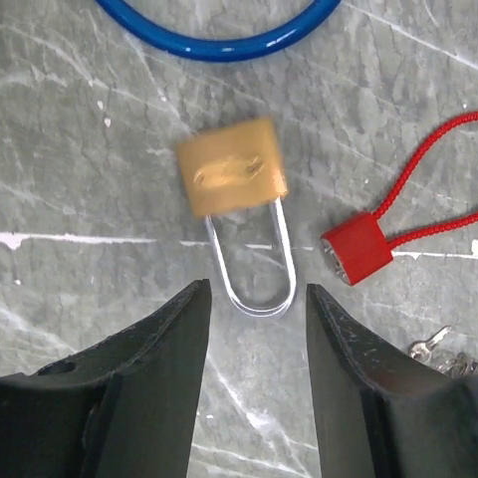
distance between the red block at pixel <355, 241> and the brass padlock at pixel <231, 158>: 3 inches.
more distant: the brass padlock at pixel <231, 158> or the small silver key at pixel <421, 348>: The small silver key.
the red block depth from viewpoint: 10 inches.
